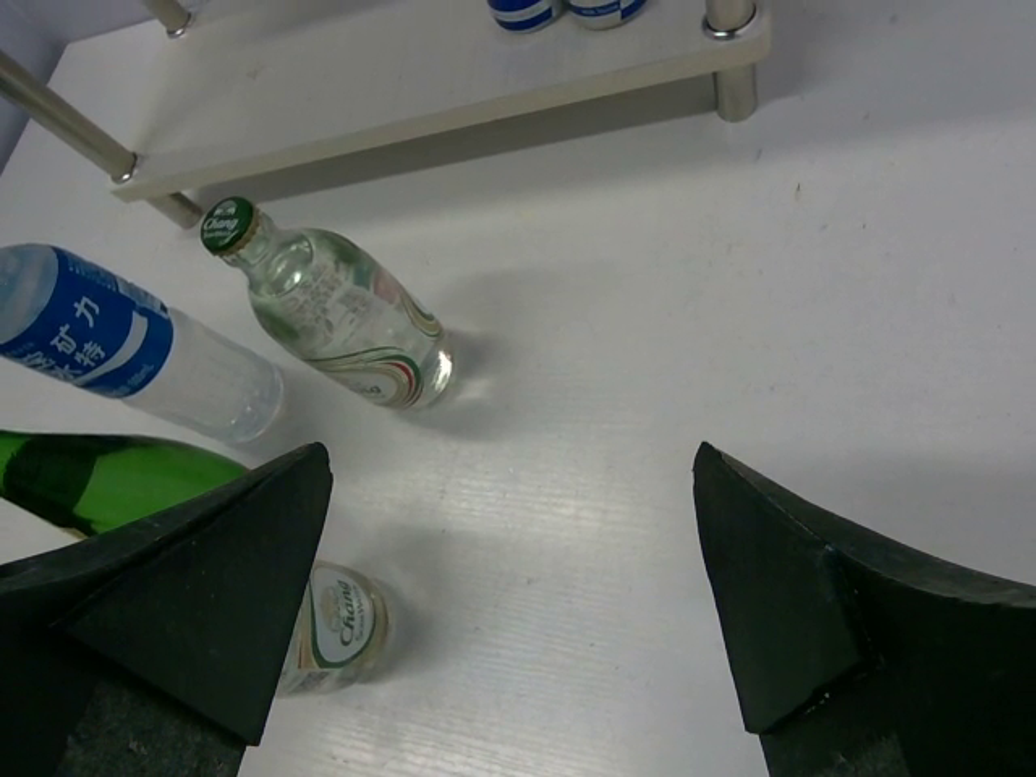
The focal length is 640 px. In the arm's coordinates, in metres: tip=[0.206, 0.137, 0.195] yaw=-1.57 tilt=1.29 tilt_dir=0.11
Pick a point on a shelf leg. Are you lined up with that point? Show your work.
Shelf leg: at (732, 101)
Where the gripper would land if it went straight down: (662, 561)
Gap right in the image ≈ 0.065 m
Gap up in the image ≈ 0.268 m
Image right, in the arm's axes = (cos(yaw), sin(yaw)) = (cos(-1.57), sin(-1.57)) = (0.001, -1.000)
Image up, in the arm's axes = (-sin(yaw), cos(yaw)) = (1.000, 0.001)
Move = gap right × image right + gap up × image up = 0.065 × (0.001, -1.000) + 0.268 × (1.000, 0.001) = (0.268, -0.065) m
Target = tip + move = (0.206, 0.137) + (0.268, -0.065) = (0.474, 0.072) m
Distance to move = √(0.268² + (-0.065)²) = 0.276 m
Lined up (within 0.02 m)? 0.276 ≥ 0.02, so no
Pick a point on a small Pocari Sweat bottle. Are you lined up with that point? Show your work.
Small Pocari Sweat bottle: at (76, 322)
Where the gripper would land if it went straight down: (662, 561)
Gap right in the image ≈ -0.255 m
Gap up in the image ≈ 0.107 m
Image right, in the arm's axes = (cos(yaw), sin(yaw)) = (cos(-1.57), sin(-1.57)) = (0.001, -1.000)
Image up, in the arm's axes = (-sin(yaw), cos(yaw)) = (1.000, 0.001)
Move = gap right × image right + gap up × image up = -0.255 × (0.001, -1.000) + 0.107 × (1.000, 0.001) = (0.107, 0.255) m
Target = tip + move = (0.206, 0.137) + (0.107, 0.255) = (0.313, 0.392) m
Distance to move = √(0.107² + 0.255²) = 0.277 m
Lined up (within 0.02 m)? 0.277 ≥ 0.02, so no
